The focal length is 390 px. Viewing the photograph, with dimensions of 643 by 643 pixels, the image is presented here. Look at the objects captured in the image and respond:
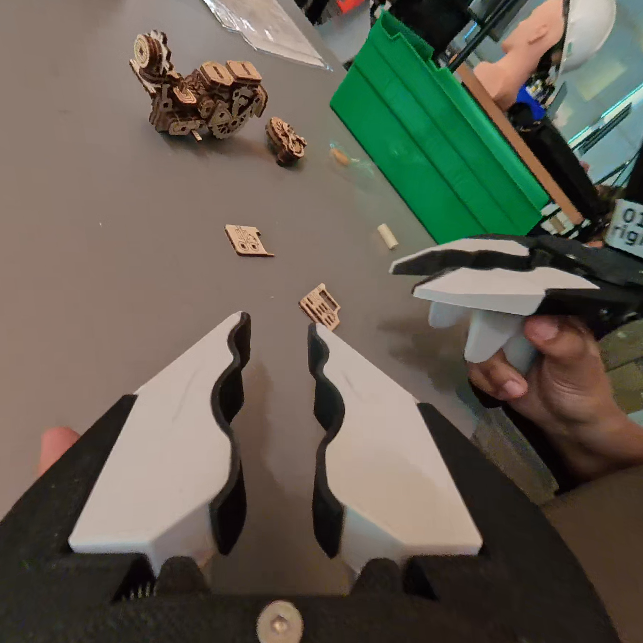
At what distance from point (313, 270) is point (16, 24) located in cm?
21.8

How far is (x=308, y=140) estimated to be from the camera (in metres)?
0.416

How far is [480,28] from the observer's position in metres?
1.179

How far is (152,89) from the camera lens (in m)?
0.219

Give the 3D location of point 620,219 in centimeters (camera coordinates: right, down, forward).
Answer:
(18.7, -6.1, 27.6)

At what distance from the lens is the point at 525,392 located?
26.9 cm

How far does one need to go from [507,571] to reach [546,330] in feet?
0.699

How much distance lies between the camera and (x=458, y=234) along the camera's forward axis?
0.497 metres

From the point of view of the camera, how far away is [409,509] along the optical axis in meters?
0.068

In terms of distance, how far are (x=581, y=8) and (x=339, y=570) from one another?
183.6 centimetres

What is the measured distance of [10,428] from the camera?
0.371 ft

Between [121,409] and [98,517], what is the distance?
2.9cm

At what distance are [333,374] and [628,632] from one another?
8.26 inches

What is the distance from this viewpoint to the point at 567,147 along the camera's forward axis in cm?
151.2

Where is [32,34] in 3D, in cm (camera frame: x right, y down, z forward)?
(-16.5, -16.0, 22.4)

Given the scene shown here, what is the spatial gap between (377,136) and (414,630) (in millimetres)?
528

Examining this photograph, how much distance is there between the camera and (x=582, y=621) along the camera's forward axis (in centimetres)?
5.4

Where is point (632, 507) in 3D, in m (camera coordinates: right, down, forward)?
(0.189, 0.117, 0.249)
